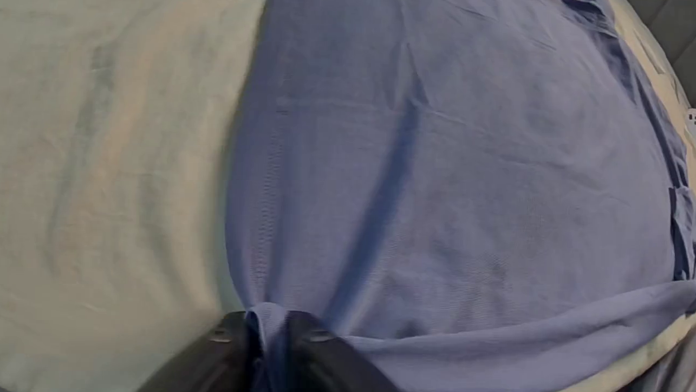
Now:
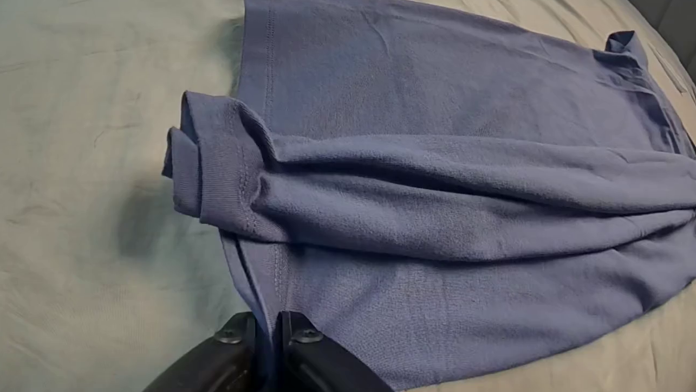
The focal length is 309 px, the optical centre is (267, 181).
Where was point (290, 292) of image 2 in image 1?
[323, 35]
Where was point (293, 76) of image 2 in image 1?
out of view
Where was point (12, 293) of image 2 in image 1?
[84, 47]
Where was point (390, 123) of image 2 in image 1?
out of view
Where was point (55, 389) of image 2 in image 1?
[114, 100]
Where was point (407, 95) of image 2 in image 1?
out of view
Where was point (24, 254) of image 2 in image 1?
[102, 23]
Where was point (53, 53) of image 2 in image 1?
out of view
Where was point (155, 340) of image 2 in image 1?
[221, 54]
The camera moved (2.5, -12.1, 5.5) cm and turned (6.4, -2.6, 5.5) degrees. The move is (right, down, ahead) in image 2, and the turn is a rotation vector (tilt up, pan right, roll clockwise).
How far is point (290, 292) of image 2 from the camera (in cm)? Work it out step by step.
In image 1: (323, 35)
Lens distortion: too large to triangulate
Depth by eye ≈ 12.7 cm
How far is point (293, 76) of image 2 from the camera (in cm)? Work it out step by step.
In image 1: out of view, so can't triangulate
Depth by eye ≈ 18.2 cm
